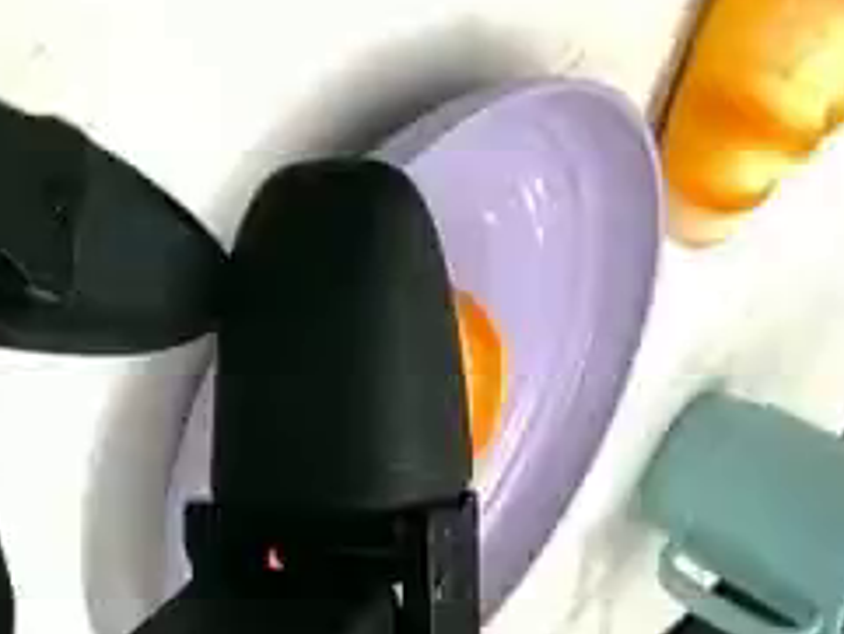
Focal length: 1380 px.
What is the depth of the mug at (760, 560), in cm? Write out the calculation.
Physical span ≈ 8.8 cm
Endpoints: (728, 632), (819, 431)
Span in the image = √((819 - 728)² + (632 - 431)²) = 221 px
Depth = focal length · physical span / span in the image = 1380 · 8.8 / 221 = 55.0 cm
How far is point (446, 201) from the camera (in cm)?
33.8
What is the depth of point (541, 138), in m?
0.350
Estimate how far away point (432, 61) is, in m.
0.321
